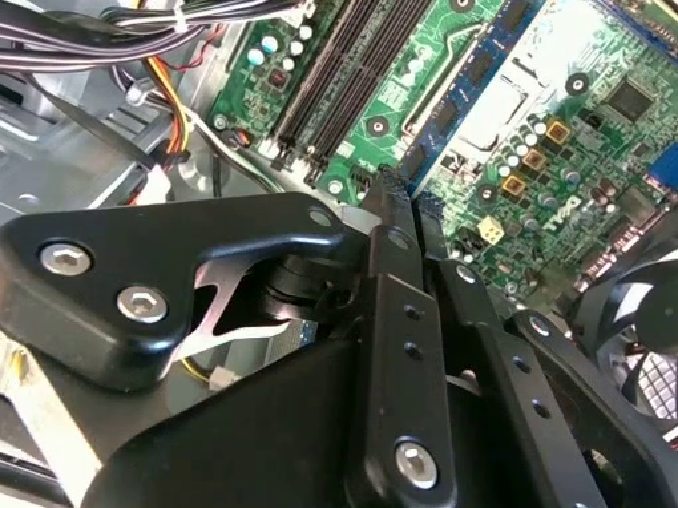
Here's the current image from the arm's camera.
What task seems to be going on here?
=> Installing or removing a memory module
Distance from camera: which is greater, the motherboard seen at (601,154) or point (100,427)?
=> It's the motherboard seen at (601,154).
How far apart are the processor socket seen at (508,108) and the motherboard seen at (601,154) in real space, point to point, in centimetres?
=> About 6.3 cm apart.
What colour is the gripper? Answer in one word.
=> Black
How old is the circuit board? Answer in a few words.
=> Can't tell from the photo
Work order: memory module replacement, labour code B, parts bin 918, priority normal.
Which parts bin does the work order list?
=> The work order lists parts bin 918.
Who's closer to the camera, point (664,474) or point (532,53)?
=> Point (664,474), it seems.
